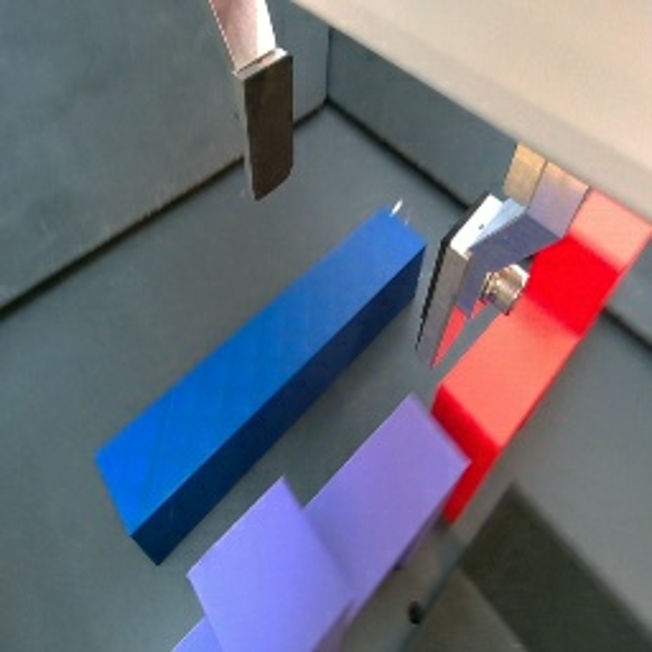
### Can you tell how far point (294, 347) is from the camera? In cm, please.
about 20.9 cm

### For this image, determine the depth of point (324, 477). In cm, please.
about 21.4 cm

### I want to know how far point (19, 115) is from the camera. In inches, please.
about 10.1 in

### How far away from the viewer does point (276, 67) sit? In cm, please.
about 13.1 cm

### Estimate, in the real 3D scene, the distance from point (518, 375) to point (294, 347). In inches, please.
about 4.2 in

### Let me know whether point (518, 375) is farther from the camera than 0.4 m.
no

